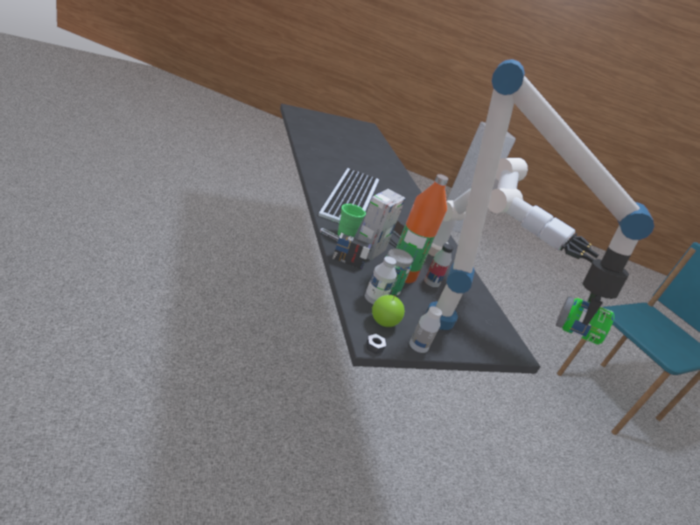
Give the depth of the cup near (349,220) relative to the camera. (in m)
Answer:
1.45 meters
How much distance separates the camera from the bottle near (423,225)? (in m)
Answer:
1.29 meters
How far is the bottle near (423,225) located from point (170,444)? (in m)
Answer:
1.17 meters
